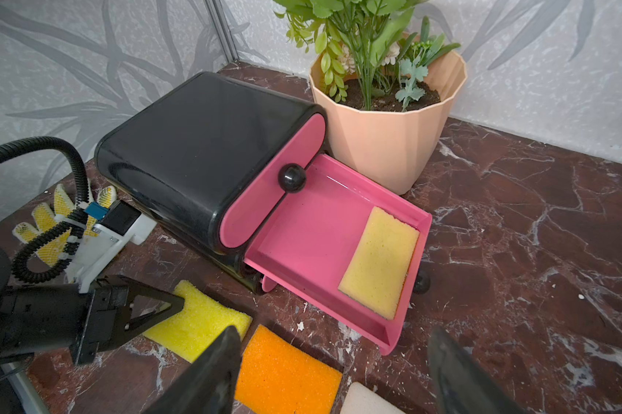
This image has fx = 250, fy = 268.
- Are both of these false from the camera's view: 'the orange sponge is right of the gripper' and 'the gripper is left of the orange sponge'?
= yes
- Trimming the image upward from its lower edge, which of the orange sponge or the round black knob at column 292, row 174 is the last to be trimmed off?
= the round black knob
